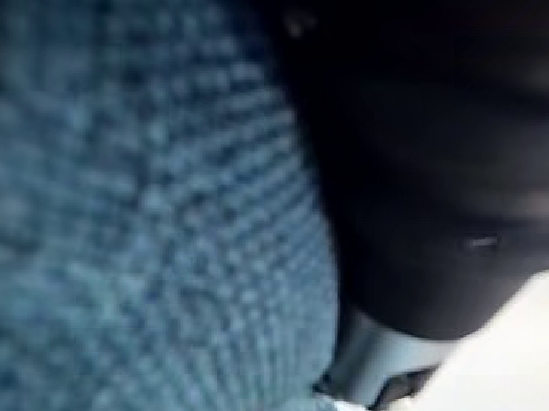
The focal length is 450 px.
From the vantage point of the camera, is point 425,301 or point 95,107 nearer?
point 95,107

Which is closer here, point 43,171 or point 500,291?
point 43,171

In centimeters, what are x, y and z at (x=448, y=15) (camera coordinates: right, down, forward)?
(1.8, -1.9, 4.9)

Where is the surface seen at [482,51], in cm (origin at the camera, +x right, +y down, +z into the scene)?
(2.1, -1.5, 4.8)

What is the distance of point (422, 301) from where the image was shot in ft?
0.243

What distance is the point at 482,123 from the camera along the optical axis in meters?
0.051

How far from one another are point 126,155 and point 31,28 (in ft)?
0.048

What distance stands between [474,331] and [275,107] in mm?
53

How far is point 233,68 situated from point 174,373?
4.0 centimetres

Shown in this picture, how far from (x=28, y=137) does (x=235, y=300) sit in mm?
32

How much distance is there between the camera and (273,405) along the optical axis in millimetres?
79

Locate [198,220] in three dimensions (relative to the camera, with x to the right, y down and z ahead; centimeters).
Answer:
(-1.0, 0.2, 5.8)

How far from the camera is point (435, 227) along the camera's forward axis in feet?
0.198

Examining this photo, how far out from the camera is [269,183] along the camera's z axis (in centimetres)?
6.4

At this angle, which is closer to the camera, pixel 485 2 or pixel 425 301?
pixel 485 2

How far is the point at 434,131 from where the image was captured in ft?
0.176

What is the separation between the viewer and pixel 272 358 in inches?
2.87

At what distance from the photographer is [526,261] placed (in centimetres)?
6.4

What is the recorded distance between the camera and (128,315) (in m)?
0.052

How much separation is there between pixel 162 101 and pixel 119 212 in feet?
0.047
